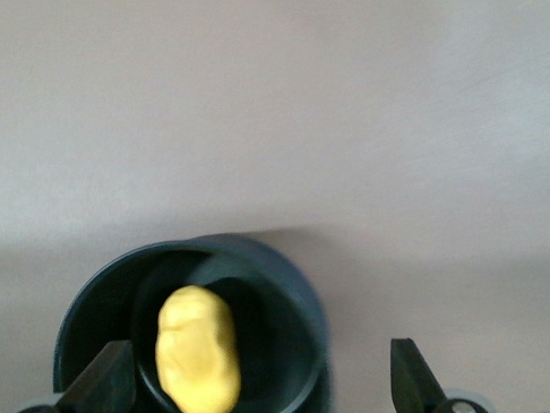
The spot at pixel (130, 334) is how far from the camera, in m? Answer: Maybe 0.326 meters.
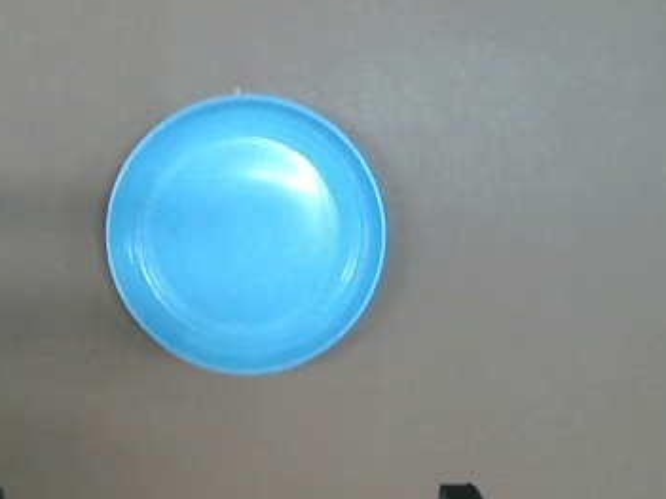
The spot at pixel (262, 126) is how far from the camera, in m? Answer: Maybe 0.518 meters.
